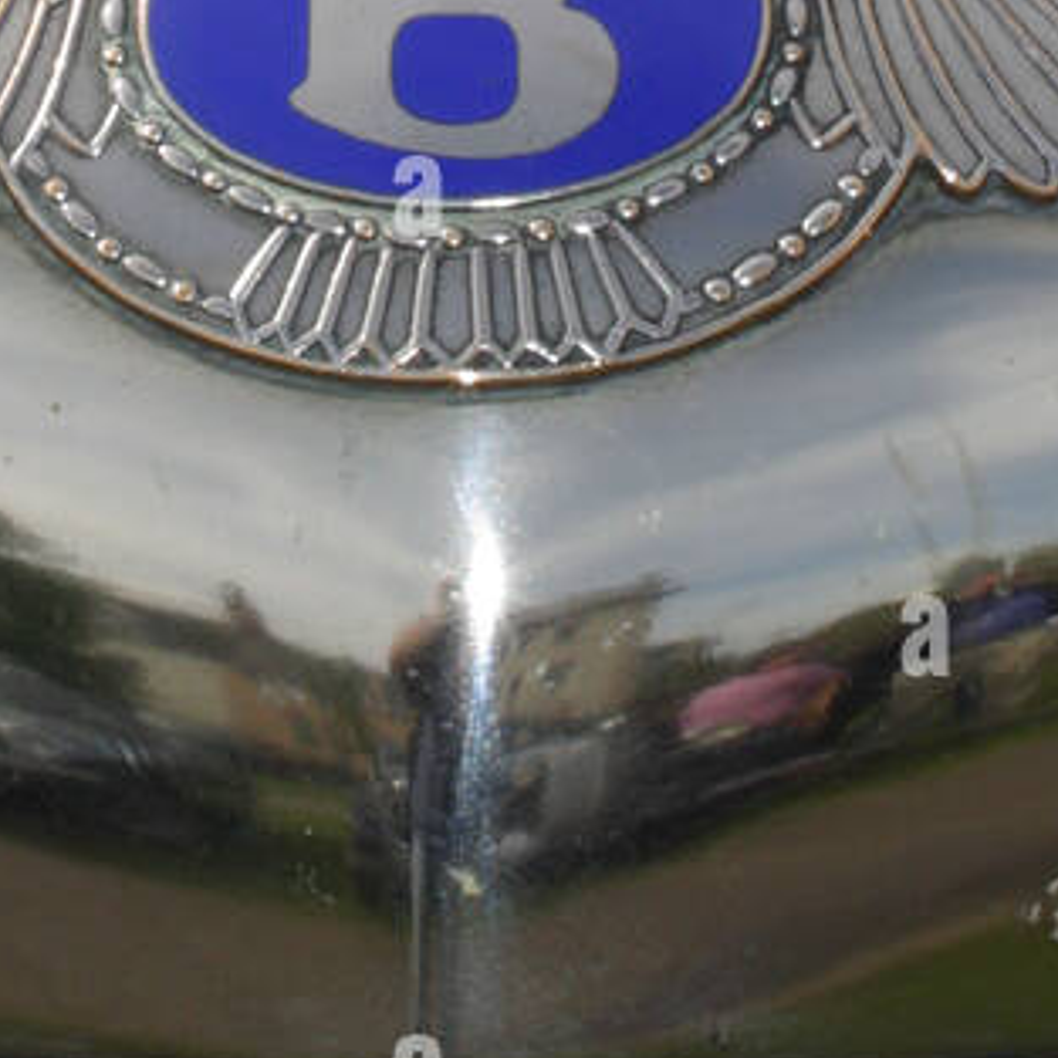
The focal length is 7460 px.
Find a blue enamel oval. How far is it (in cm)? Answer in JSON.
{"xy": [454, 11], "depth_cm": 52.4}
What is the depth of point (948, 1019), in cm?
52.9
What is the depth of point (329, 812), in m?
0.52
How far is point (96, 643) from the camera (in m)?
0.52
